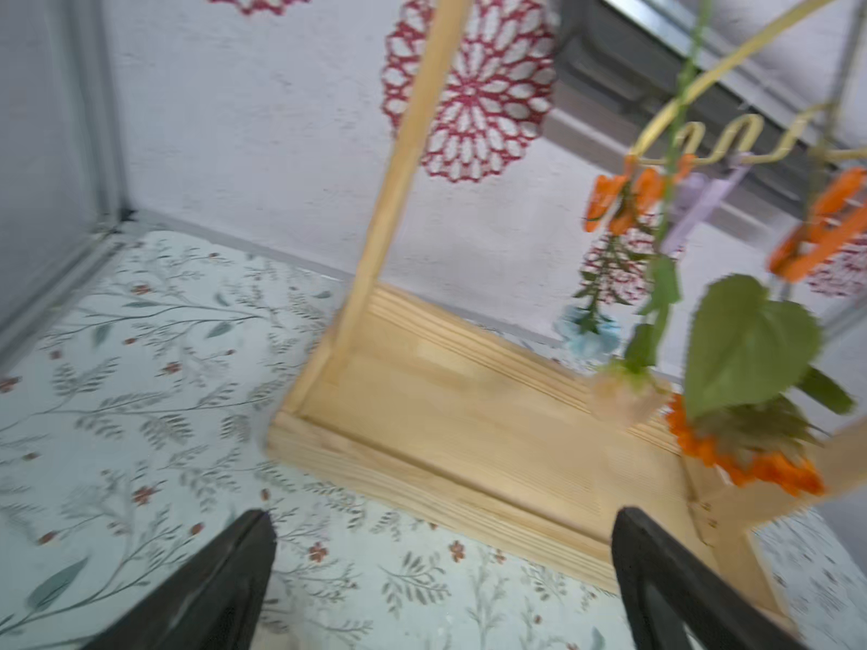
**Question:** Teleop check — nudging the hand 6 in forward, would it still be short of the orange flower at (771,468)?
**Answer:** no

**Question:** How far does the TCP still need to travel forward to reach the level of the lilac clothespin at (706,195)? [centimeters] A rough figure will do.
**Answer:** 21

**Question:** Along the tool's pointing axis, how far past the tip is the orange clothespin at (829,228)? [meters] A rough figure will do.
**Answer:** 0.12

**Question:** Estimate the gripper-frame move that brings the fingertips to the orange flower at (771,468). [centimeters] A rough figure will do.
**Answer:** right 20, down 9, forward 10

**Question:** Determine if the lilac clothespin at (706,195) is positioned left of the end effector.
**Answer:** no

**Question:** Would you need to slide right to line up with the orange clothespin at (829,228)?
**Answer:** yes

